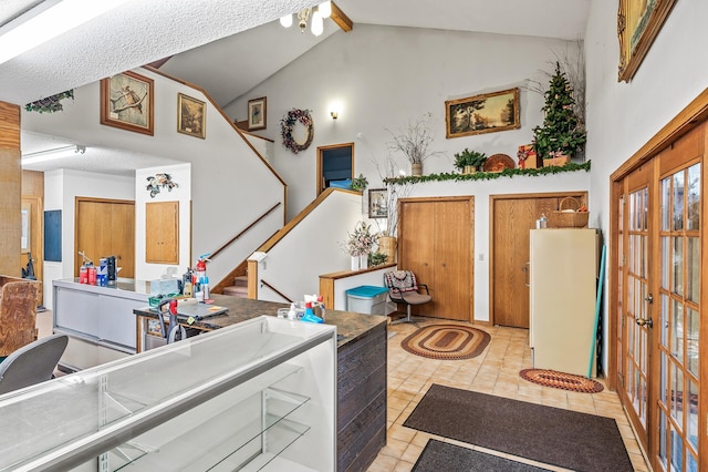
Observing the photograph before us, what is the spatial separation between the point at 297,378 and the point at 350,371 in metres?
0.31

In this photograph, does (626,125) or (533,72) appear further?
(533,72)

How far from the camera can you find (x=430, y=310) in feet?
20.5

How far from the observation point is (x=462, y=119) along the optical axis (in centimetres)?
624

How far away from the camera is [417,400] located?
10.5ft

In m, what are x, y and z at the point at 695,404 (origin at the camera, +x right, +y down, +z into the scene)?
(1.45, 0.72, 1.58)

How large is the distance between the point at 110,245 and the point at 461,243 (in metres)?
6.25

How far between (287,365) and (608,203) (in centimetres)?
316

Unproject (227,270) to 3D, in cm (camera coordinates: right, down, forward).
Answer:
(-206, 57, 603)

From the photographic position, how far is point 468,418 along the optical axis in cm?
287

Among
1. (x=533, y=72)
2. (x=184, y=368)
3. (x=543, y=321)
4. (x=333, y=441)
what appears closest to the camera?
(x=184, y=368)

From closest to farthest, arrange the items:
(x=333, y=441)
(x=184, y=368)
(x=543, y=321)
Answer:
(x=184, y=368)
(x=333, y=441)
(x=543, y=321)

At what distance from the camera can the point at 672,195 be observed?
1.92m

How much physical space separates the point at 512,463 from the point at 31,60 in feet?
12.1

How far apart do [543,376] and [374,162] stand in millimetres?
4606

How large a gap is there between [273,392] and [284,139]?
694cm

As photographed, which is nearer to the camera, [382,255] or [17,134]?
[17,134]

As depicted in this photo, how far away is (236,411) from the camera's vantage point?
1.71 meters

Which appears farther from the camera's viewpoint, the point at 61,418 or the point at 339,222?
the point at 339,222

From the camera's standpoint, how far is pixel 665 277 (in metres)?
2.02

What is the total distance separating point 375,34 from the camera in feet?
23.4

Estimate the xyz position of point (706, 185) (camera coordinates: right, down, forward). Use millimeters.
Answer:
(1386, -198, 1457)

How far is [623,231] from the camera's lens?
3.03 meters
